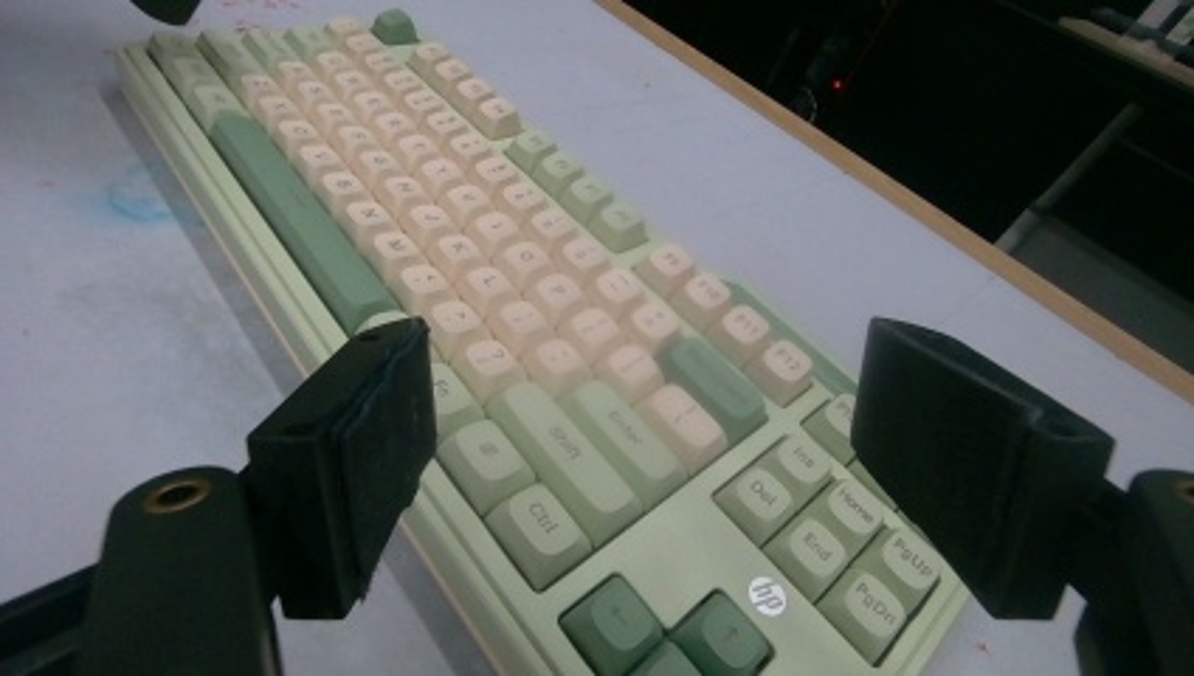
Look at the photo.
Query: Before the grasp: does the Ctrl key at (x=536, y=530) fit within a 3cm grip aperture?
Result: yes
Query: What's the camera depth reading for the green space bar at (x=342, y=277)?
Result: The green space bar at (x=342, y=277) has a depth from the camera of 19.1cm.
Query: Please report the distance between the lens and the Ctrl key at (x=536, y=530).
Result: The distance between the camera and the Ctrl key at (x=536, y=530) comes out to 14.9cm.
